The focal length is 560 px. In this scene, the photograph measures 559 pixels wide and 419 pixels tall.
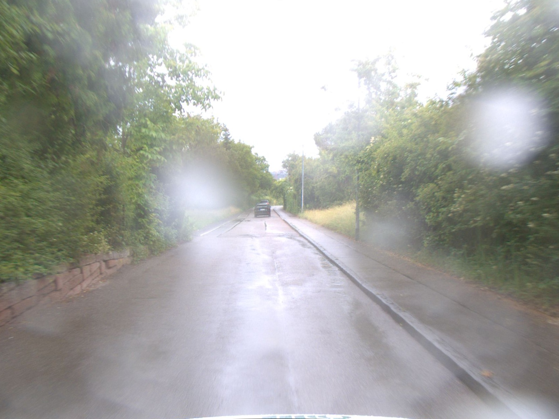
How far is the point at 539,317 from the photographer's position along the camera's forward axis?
681 centimetres

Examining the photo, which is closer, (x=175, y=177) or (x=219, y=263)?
(x=219, y=263)

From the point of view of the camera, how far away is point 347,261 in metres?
14.2

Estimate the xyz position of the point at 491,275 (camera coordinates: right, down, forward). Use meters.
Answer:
(3.55, 1.05, 9.47)

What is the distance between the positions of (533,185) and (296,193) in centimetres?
5276

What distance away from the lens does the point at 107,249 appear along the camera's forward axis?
37.4 ft

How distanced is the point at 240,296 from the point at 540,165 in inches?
199

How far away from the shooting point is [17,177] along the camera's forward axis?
7160 mm

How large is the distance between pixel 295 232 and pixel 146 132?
636 inches

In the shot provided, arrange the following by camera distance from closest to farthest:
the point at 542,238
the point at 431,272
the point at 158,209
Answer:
the point at 542,238
the point at 431,272
the point at 158,209

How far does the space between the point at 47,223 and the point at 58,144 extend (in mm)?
1612

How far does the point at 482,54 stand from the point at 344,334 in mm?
4932

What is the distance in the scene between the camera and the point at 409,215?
46.9ft

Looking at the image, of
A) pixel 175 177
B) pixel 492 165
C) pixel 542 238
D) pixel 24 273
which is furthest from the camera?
pixel 175 177

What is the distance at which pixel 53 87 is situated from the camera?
844 cm

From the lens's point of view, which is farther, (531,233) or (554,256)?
(531,233)

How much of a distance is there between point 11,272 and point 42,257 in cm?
127

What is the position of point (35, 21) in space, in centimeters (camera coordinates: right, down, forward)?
(-210, -155, 484)

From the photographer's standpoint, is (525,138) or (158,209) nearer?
(525,138)

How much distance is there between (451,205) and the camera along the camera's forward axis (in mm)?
11043

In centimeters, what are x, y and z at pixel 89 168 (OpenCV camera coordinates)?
(-317, -65, 942)

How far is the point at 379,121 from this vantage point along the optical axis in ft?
51.4

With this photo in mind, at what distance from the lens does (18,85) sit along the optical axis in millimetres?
8050
